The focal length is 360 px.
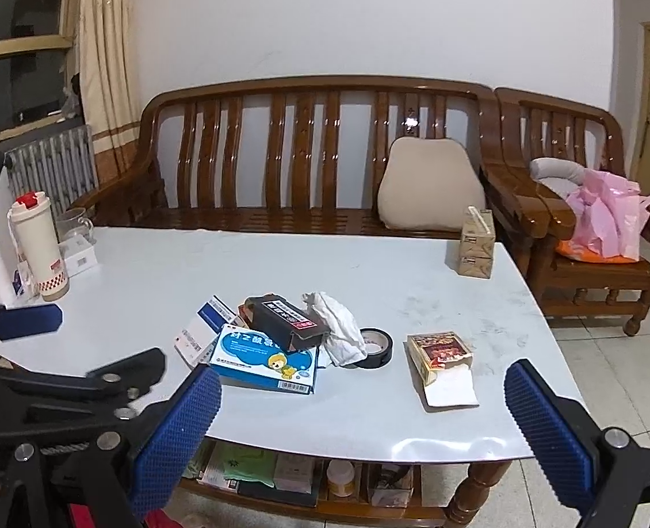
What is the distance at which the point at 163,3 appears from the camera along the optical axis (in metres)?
1.289

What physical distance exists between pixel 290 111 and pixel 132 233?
3.231 ft

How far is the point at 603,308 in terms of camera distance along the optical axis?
3.337ft

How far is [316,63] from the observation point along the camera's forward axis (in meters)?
1.397

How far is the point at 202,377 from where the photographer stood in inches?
4.11

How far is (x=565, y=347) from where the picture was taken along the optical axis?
105.7 cm

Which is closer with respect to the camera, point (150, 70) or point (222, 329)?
point (222, 329)

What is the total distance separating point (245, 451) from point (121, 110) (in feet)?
5.112

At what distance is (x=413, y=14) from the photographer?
1224 mm

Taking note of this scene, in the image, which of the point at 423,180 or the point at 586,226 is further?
the point at 423,180

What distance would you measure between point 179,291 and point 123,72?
1458 mm

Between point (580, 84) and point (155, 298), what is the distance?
185.9 cm

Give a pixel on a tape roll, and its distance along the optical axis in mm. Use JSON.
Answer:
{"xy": [377, 347], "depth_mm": 408}

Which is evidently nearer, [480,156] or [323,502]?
[323,502]

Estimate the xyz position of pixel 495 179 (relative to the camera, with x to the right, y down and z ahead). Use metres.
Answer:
(0.585, -0.297, 1.104)

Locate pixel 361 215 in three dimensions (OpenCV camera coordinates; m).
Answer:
(0.147, -0.196, 1.429)

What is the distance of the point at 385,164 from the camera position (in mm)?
1404

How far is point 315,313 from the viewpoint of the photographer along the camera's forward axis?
416 millimetres
